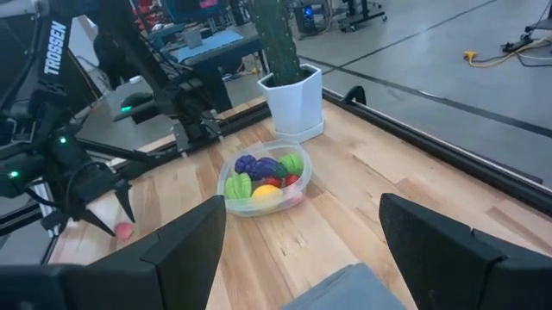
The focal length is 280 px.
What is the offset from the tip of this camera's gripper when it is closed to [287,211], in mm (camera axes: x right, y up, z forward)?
(7, -76, 368)

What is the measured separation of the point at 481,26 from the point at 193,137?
3919 millimetres

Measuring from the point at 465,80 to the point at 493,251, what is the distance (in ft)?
9.326

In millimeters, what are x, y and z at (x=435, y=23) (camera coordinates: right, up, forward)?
(2165, 1809, 3768)

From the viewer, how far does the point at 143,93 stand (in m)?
1.074

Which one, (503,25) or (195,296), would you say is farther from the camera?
(503,25)

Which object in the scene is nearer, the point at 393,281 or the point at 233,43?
the point at 393,281

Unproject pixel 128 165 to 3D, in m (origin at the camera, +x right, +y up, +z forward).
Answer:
(-0.398, -0.026, 0.741)

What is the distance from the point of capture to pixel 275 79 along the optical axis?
0.613m

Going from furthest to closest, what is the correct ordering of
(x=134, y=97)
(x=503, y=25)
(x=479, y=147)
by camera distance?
(x=503, y=25) > (x=479, y=147) > (x=134, y=97)

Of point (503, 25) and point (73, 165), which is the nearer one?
point (73, 165)

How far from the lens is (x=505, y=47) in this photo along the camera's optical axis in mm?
2584

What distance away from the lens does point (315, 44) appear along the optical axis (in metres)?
4.551

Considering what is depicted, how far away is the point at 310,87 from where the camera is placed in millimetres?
579

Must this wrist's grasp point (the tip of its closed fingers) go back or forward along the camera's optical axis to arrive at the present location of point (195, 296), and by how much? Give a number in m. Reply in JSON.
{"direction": "back", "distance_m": 0.031}

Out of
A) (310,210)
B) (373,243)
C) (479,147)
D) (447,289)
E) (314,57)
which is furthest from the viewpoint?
(314,57)

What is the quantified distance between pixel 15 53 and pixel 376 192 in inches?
194.14

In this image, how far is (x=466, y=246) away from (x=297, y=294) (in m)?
0.328

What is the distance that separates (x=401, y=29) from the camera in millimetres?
3968

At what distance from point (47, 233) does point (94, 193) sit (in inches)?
11.53

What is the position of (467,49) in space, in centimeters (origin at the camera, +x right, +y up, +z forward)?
(195.1, 109.7, 283.8)

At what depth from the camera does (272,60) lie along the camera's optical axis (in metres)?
0.582

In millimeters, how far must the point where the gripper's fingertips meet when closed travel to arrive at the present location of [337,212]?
354

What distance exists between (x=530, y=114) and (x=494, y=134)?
31.1 cm

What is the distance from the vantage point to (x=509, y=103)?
76.30 inches

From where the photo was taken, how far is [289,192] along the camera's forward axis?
0.455m

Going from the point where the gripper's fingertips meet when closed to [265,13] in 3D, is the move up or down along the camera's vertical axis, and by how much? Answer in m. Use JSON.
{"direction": "up", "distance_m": 0.286}
